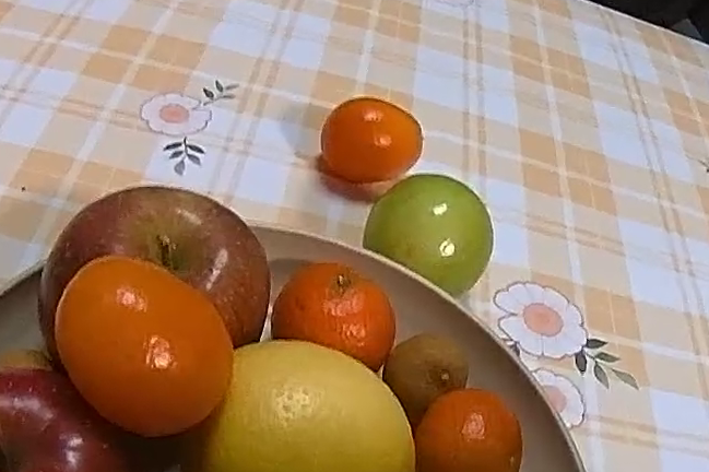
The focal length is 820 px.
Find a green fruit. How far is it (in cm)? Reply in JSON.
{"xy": [433, 224], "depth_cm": 27.6}
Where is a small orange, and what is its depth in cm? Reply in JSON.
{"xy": [371, 140], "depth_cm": 31.6}
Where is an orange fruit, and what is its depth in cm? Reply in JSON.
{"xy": [148, 352], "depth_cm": 16.1}
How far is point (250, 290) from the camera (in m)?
0.217
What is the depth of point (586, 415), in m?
0.295
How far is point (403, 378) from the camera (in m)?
0.244
